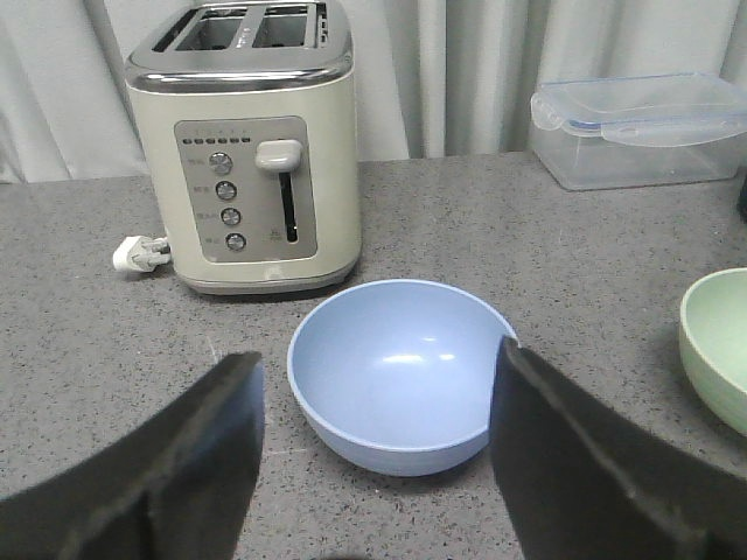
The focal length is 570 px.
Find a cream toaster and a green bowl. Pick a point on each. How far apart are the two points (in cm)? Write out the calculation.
Cream toaster: pixel (239, 86), depth: about 35.0 cm
Green bowl: pixel (714, 303), depth: about 37.4 cm
Difference in the image plane: about 33.1 cm
Depth difference = 37.4 - 35.0 = 2.4 cm
Straight-line distance = sqrt(difference in the image plane^2 + depth difference^2) = sqrt(33.1^2 + 2.4^2) = 33.2 cm
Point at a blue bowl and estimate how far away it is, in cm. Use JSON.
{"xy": [392, 358], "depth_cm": 38.3}
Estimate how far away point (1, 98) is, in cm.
59.4
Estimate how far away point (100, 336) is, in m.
0.426
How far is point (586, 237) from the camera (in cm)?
51.8
